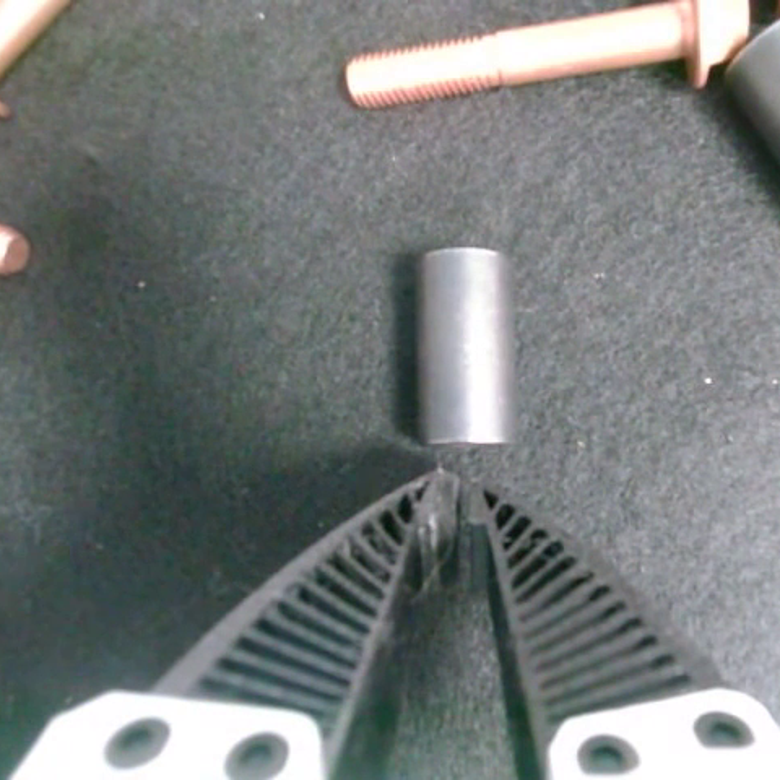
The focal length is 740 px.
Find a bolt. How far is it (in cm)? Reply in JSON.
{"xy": [535, 56], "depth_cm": 14.5}
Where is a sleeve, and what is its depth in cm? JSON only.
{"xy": [465, 345], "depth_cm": 13.3}
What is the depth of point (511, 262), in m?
0.149
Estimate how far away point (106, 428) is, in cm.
15.1
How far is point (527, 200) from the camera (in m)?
0.150
